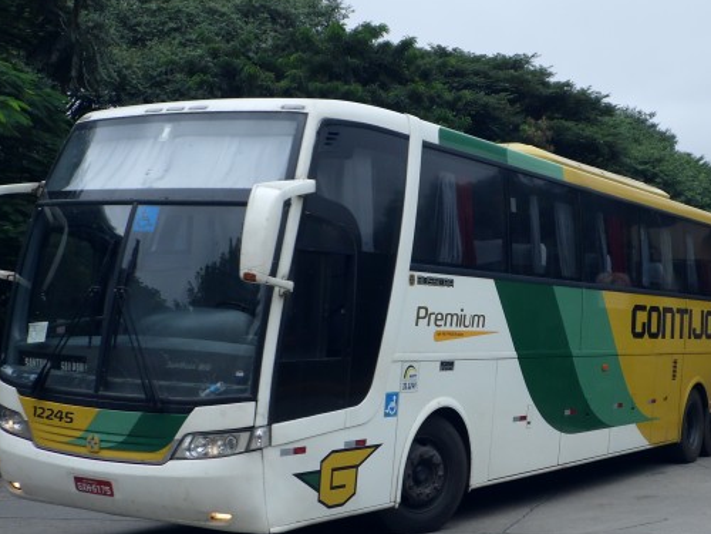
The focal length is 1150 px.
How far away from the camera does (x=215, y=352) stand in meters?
7.74

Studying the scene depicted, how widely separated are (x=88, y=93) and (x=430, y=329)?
10.1 meters

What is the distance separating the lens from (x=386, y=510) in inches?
365

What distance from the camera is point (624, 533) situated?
32.6 ft

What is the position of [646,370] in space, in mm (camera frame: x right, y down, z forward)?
(3536, 1262, 13965)

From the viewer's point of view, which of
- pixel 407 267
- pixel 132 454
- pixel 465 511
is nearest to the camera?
pixel 132 454

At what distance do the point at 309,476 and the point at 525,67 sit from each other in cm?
3433

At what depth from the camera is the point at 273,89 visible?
77.3 feet

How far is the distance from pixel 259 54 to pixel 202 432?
19.4 meters

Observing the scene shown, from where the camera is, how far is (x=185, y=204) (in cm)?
813

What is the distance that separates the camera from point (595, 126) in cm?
3917

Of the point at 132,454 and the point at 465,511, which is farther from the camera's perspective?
the point at 465,511

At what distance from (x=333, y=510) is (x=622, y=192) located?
22.0ft

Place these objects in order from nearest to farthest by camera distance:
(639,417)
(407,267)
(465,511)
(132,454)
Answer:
(132,454) → (407,267) → (465,511) → (639,417)

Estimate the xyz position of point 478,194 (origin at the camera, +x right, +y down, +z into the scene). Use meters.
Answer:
(1.12, -0.66, 10.44)

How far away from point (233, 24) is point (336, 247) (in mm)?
33057

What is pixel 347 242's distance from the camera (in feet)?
28.2

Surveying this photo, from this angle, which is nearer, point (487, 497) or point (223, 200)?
point (223, 200)

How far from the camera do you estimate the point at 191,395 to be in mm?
7654

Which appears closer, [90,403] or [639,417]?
[90,403]

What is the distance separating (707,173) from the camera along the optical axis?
53648mm

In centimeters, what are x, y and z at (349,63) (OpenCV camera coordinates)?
(-13, -427, 2408)

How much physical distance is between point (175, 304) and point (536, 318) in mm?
4549
